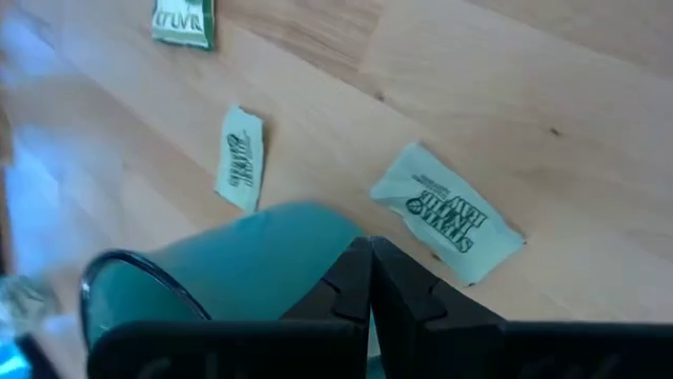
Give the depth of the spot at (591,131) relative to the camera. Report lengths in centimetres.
12.0 cm
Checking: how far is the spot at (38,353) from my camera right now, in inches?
22.5 in
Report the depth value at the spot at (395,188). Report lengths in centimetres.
16.6 cm
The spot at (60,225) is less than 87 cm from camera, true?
Yes
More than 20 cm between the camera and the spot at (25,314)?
Yes
